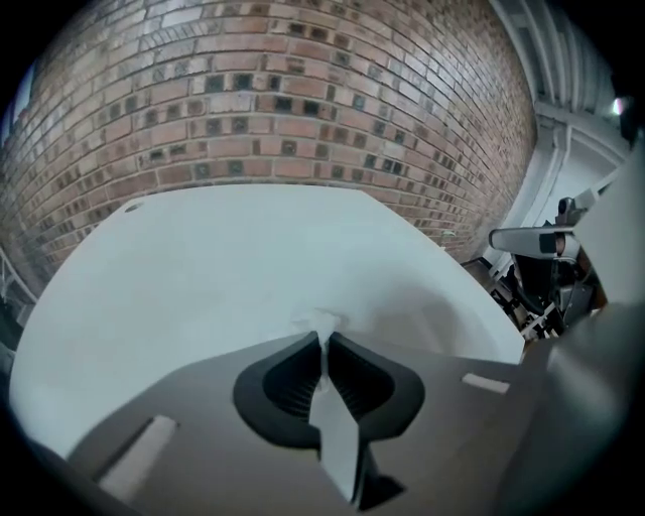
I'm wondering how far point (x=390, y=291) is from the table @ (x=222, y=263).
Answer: 194 millimeters
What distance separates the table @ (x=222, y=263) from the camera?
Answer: 155 millimeters
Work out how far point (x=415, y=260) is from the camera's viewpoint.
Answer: 218 millimeters
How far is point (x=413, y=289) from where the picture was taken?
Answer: 167 millimeters
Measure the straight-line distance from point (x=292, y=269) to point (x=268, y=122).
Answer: 421 millimeters
